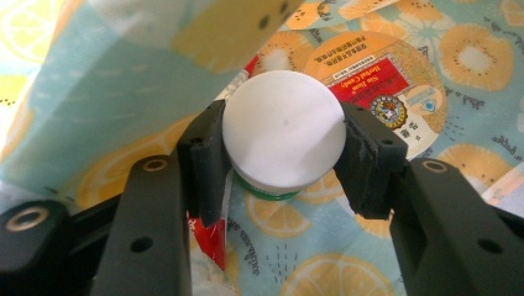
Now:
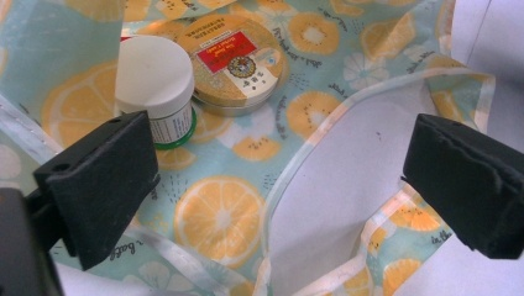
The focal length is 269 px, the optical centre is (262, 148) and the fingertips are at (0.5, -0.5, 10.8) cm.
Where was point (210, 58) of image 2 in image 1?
[346, 96]
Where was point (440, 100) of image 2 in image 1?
out of view
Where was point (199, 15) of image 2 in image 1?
[328, 26]
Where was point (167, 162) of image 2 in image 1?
[274, 225]
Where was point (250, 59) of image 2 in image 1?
[399, 102]
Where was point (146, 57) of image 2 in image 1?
[284, 107]
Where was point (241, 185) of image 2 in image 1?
[368, 273]
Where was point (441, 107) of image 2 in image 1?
out of view
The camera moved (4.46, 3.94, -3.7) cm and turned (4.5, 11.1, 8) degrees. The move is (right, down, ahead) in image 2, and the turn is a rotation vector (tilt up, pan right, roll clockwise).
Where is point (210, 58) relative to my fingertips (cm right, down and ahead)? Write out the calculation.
Match in image 1: (346, 96)
Lens distortion: small
With the camera's turn undone = (346, 96) rotated by (-4.5, -11.1, -8) degrees = (285, 112)
Shift in x = 285 - 210 = 75 px
Pixels from centre = 285 - 262 = 23 px
Depth = (focal length * move right - pixels from centre * move ahead) / shift = (269 * 4.46 - 23 * (-3.7)) / 75 = (1199.74 - (-85.1)) / 75 = 1284.84 / 75 = 17.1 cm
Right of the camera = (x - centre x) * depth / focal length = (210 - 262) * 17.1 / 269 = -3.3 cm
Down from the camera = (y - centre y) * depth / focal length = (58 - 148) * 17.1 / 269 = -5.7 cm
From the fingertips = (right, down, depth) - fingertips = (-3.3, -5.7, 17.1) - (0.5, -0.5, 10.8) = (-3.8, -5.2, 6.3) cm
Between the fingers? no
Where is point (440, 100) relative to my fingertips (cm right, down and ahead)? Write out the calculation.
Match in image 1: out of view, so can't triangulate
Depth by eye ~ 20.8 cm
Right of the camera = (x - centre x) * depth / focal length = (440 - 262) * 20.8 / 269 = 13.8 cm
Down from the camera = (y - centre y) * depth / focal length = (100 - 148) * 20.8 / 269 = -3.7 cm
From the fingertips = (right, down, depth) - fingertips = (13.8, -3.7, 20.8) - (0.5, -0.5, 10.8) = (13.3, -3.2, 10.0) cm
Between the fingers? no
